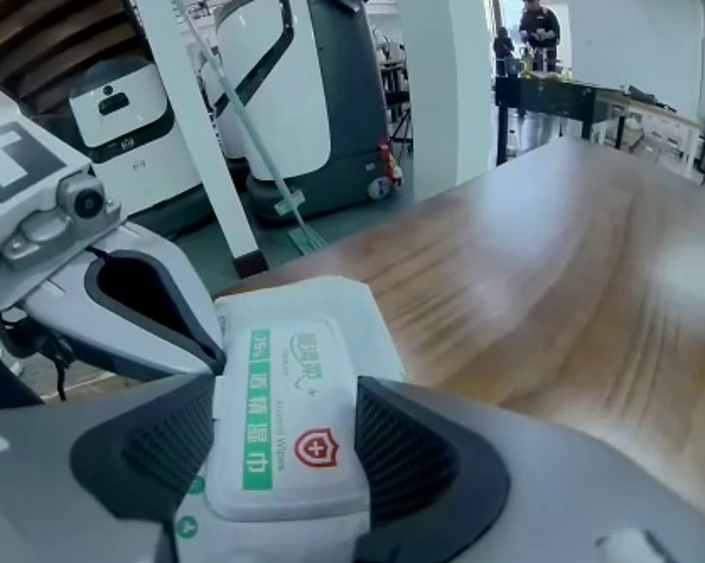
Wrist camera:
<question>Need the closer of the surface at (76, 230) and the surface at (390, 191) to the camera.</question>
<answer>The surface at (76, 230) is closer to the camera.</answer>
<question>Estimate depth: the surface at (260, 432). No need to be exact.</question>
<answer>Its depth is about 4 in.</answer>
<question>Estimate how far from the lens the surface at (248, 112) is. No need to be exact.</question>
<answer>I'd say 33 in.</answer>
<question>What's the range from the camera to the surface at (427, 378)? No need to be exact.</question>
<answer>Approximately 7 in.</answer>
